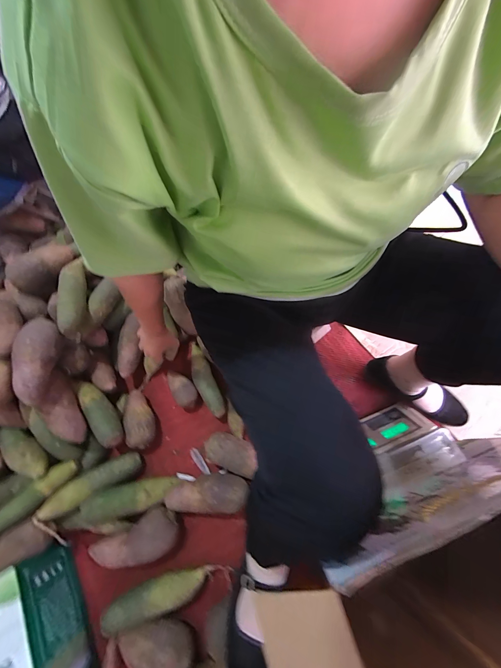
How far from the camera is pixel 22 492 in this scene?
21.05 inches

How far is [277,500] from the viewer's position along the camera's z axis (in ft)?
0.779

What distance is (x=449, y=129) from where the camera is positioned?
17.8cm

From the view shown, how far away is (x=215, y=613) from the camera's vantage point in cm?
45.4

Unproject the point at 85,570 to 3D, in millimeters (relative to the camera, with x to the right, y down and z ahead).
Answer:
(-366, 526, 556)

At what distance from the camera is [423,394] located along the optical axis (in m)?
0.562

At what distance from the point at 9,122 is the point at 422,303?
111.4 centimetres

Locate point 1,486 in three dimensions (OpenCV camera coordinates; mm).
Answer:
(-564, 345, 566)

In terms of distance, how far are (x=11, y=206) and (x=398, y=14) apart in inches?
42.43

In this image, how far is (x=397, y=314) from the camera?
44.4cm

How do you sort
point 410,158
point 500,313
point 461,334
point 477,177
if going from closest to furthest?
point 410,158, point 477,177, point 500,313, point 461,334

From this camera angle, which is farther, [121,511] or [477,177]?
[121,511]

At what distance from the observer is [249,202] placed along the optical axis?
7.59 inches

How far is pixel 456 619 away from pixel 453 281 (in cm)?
41.6

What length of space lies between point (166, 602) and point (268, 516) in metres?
0.436

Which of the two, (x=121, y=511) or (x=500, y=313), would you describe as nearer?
(x=500, y=313)

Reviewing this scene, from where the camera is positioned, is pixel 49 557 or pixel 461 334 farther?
pixel 49 557

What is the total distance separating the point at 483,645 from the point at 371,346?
535 millimetres

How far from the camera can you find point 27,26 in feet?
0.410

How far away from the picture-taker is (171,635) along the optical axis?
0.443 m

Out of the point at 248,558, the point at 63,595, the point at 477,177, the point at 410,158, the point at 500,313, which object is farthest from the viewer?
the point at 63,595

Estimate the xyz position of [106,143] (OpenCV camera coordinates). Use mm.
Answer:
(-86, -114, 149)

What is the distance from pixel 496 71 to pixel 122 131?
242 mm
